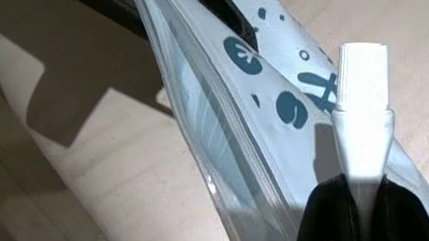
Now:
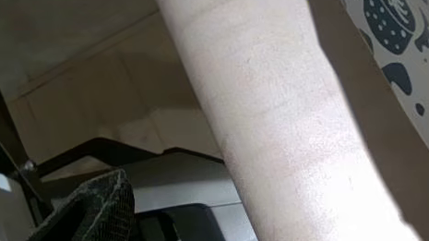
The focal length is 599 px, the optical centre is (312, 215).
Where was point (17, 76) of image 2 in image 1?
out of view
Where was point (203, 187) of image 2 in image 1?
out of view
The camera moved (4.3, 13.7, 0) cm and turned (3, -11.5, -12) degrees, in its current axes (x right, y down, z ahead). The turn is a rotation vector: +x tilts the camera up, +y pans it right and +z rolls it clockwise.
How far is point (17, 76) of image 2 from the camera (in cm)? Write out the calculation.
Same point in image 1: out of view, so can't triangulate
Estimated depth ≈ 119.9 cm
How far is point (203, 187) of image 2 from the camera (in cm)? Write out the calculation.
Same point in image 1: out of view, so can't triangulate
Estimated depth ≈ 81.5 cm
